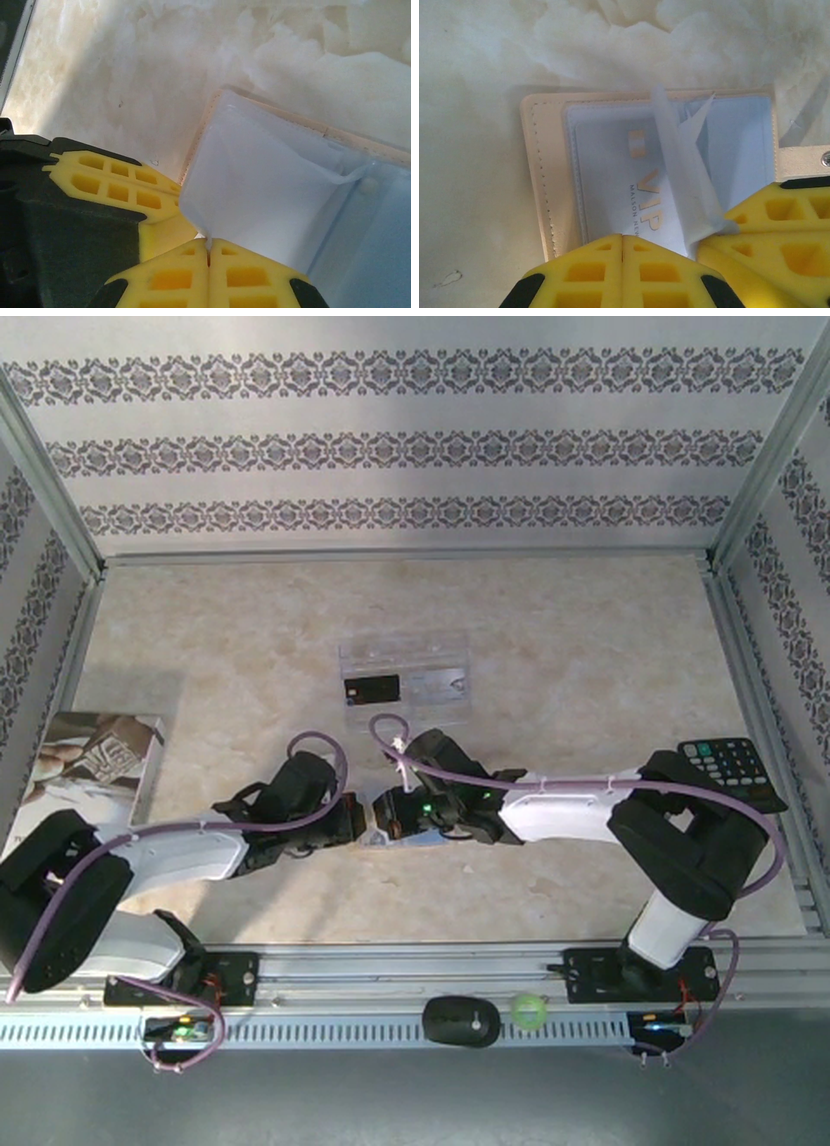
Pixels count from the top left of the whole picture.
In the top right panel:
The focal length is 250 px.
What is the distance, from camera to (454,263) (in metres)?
0.078

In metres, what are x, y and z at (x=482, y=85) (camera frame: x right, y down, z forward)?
(-0.045, -0.023, 0.082)

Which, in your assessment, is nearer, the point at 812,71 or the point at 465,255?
the point at 465,255

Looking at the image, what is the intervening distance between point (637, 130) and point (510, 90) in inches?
2.13

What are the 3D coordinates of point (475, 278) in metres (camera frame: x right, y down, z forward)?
(-0.047, 0.040, 0.082)

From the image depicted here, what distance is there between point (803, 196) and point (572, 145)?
8.3 cm

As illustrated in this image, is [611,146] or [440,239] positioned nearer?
[440,239]

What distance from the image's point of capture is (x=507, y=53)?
86 millimetres

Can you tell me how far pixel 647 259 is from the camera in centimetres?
7.2

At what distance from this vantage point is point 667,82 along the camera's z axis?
0.124m

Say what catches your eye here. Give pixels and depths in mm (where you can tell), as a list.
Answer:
- whitish VIP card (611, 173): 107 mm
- clear sleeve (685, 180)

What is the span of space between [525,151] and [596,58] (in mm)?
47

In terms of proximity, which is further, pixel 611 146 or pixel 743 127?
pixel 743 127

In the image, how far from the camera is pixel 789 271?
0.065m

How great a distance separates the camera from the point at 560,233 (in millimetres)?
96

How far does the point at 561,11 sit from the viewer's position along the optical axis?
0.313 feet

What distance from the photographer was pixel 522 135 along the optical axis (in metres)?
0.089
